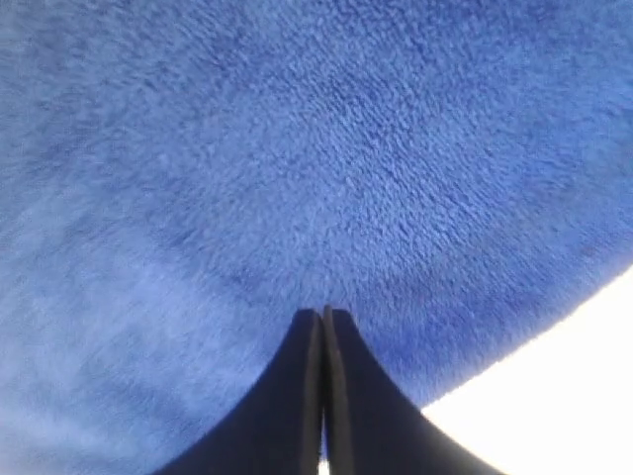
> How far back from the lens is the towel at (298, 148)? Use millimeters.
About 123 mm
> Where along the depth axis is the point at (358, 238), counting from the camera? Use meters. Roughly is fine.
About 0.13 m
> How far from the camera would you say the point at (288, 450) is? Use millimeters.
About 64 mm
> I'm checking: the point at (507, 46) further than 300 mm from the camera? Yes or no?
No
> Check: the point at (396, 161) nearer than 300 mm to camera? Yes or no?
Yes
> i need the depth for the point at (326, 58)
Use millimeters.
About 113 mm
